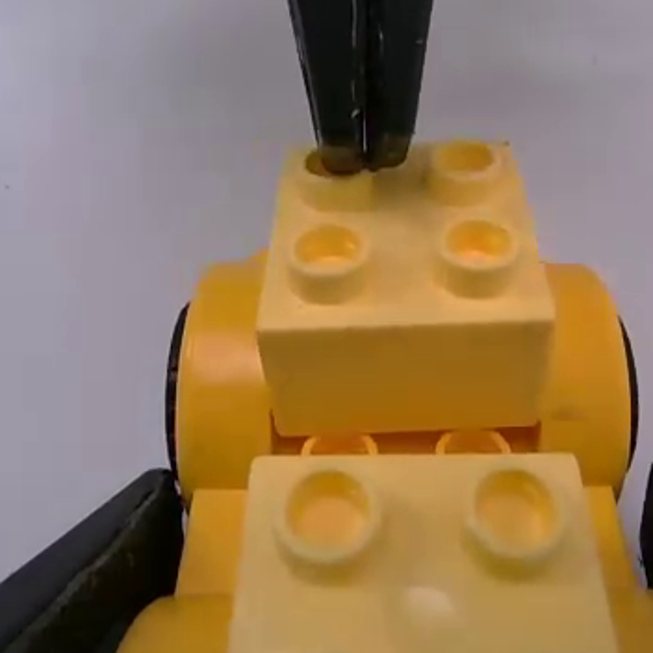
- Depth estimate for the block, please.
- 8 cm.
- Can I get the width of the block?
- 3 cm.
